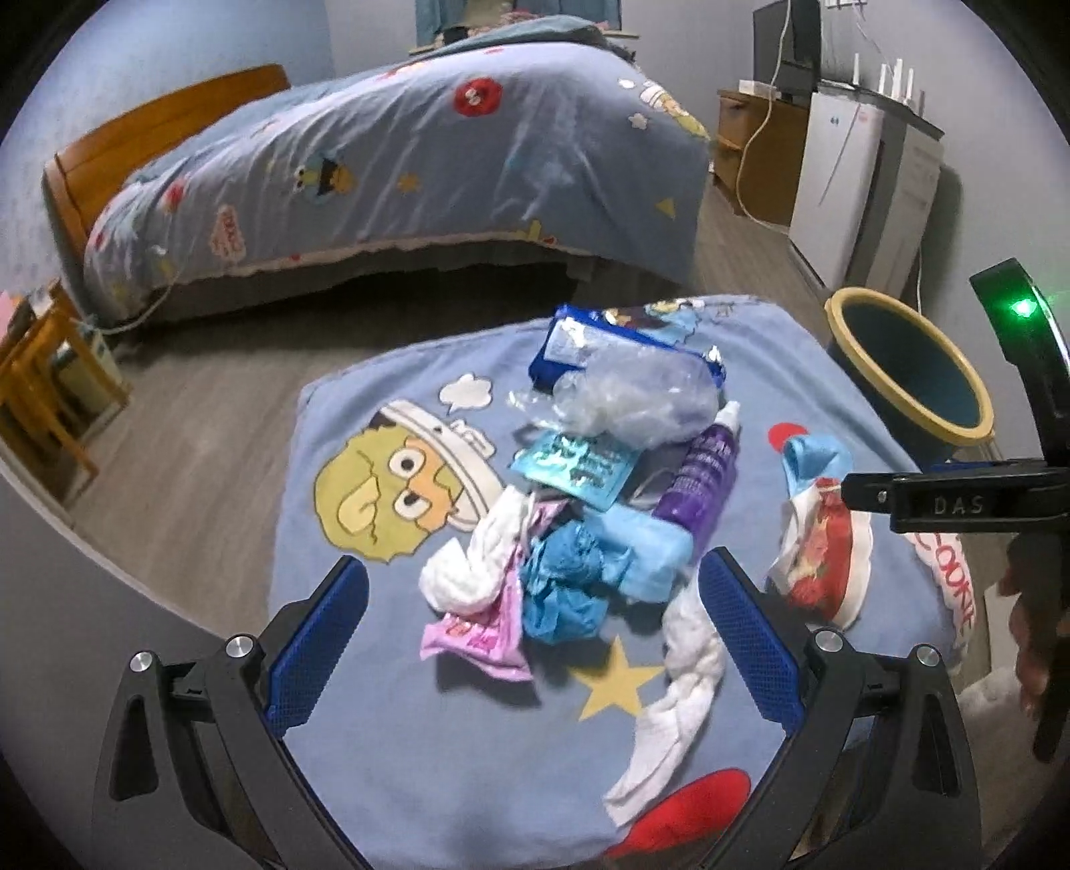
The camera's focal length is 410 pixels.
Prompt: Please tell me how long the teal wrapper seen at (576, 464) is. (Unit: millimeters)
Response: 70 millimetres.

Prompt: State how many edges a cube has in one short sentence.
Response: A cube has twelve edges.

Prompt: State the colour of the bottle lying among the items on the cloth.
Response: The bottle is purple.

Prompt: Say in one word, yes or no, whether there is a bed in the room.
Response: Yes

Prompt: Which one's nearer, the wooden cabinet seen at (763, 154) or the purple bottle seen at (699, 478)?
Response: The purple bottle.

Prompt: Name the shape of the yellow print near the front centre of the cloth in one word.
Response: Star

